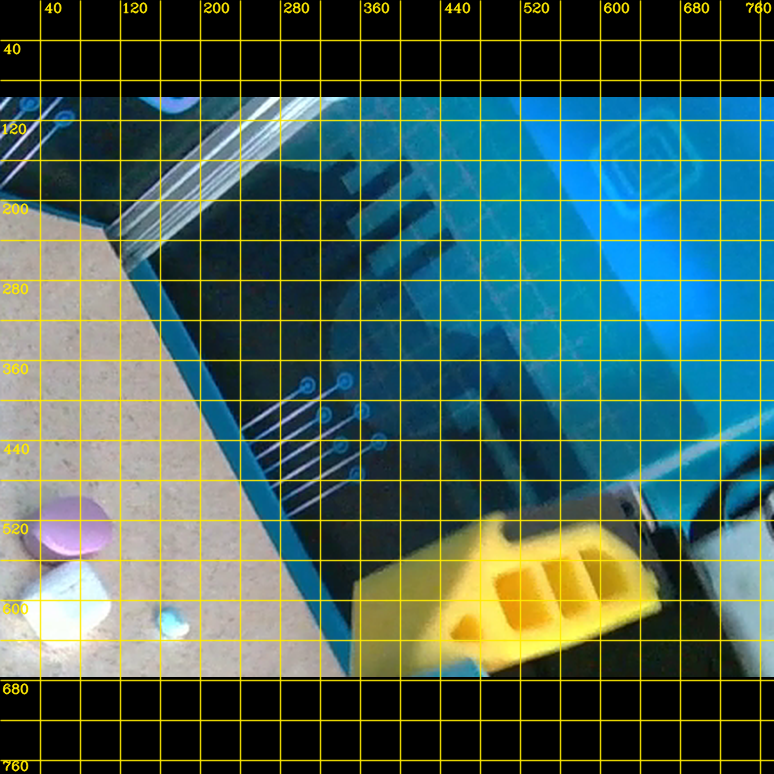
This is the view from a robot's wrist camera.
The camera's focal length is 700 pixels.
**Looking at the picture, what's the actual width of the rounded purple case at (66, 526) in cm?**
4.3cm

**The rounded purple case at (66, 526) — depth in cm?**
45.4cm

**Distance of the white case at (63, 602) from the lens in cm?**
42.5cm

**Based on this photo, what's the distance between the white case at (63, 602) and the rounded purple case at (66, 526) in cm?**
5.5cm

